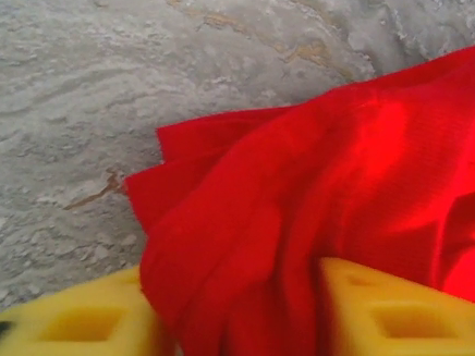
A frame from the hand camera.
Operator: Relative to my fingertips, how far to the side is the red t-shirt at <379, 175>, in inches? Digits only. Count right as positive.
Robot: +1
